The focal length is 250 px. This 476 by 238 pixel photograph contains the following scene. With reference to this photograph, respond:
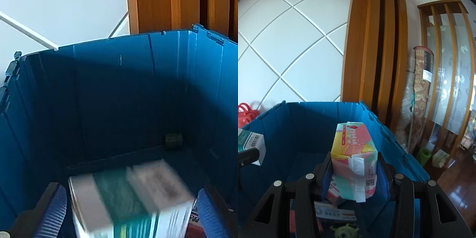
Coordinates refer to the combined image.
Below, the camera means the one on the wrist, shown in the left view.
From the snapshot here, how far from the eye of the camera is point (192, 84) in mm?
553

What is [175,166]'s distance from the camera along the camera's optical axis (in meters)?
0.572

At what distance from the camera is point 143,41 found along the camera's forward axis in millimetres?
514

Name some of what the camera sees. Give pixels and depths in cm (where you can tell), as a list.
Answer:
- green-and-white box (130, 215)
- blue crate (113, 92): 55.3 cm

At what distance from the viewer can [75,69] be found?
51.2 cm

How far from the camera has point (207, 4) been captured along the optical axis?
724mm

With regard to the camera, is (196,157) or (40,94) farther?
(196,157)

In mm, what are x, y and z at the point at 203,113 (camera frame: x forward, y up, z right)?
(523, 12, 183)

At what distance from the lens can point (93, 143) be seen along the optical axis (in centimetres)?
60.1

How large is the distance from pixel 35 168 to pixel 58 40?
0.472 metres

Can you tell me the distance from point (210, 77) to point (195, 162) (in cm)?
21.0

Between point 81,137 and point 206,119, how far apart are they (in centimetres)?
28.8

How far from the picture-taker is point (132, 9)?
676mm

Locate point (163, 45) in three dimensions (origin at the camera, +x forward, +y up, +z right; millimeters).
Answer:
(529, 162, 98)

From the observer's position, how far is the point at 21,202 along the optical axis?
25.0cm

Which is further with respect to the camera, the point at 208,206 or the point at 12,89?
the point at 12,89

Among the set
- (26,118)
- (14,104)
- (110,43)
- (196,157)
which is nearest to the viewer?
(14,104)

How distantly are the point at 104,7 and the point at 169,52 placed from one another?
0.999ft
